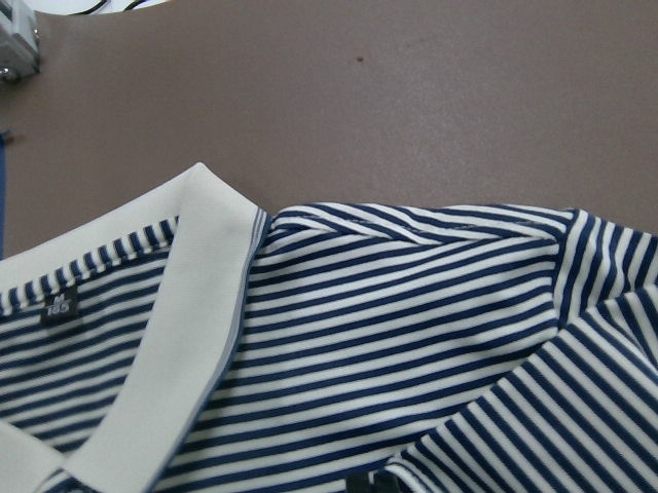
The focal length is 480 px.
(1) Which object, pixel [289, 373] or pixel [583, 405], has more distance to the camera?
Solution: pixel [289, 373]
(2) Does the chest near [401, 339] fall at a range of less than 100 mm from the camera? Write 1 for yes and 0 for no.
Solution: 0
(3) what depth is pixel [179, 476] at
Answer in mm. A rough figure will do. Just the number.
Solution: 168
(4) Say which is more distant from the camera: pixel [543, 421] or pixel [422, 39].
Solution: pixel [422, 39]
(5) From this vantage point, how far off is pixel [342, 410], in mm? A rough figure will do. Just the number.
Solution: 167
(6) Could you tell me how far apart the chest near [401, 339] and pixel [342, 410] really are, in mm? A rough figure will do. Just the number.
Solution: 33
